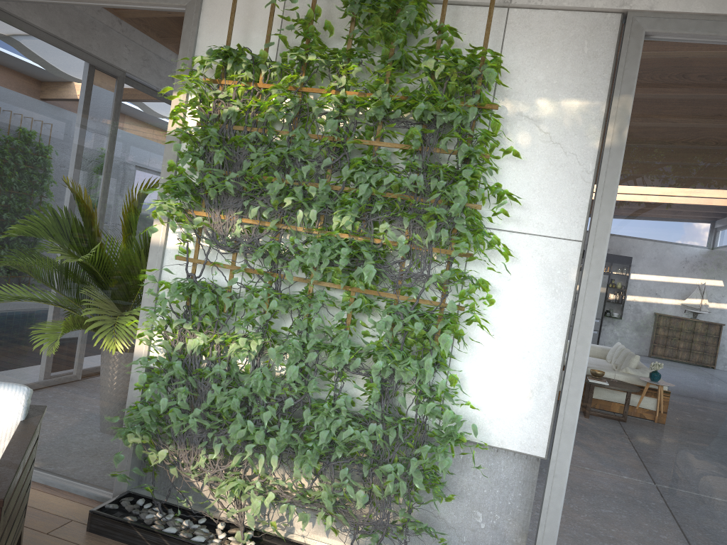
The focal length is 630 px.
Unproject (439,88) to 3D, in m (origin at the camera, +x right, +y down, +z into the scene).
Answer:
(0.34, -0.83, 2.83)

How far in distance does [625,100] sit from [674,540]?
182 centimetres

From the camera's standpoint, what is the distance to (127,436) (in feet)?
9.70

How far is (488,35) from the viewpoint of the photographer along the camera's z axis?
8.68 feet

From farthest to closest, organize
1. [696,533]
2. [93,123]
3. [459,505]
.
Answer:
[93,123]
[459,505]
[696,533]

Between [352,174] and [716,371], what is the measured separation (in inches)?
67.5

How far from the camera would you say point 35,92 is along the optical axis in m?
3.45

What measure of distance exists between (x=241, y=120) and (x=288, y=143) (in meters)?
0.28

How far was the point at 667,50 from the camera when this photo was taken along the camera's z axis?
2.60m

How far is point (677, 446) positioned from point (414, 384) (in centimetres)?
110

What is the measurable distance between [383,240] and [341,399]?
2.35 ft

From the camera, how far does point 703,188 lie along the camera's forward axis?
256 centimetres

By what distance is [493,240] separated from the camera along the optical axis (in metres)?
2.61

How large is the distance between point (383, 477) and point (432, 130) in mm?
1504

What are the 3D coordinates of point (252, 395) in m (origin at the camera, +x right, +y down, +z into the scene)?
(-0.51, 0.57, 2.90)

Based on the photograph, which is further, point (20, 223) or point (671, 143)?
point (20, 223)

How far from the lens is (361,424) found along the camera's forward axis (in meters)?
2.77

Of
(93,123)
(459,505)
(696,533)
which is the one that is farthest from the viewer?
(93,123)

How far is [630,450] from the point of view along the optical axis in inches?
103

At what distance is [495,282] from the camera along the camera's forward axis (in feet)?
9.04

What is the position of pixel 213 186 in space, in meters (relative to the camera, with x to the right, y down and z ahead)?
(-0.71, -0.40, 2.97)

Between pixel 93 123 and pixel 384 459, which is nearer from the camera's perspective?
pixel 384 459

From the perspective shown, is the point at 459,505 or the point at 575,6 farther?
the point at 459,505
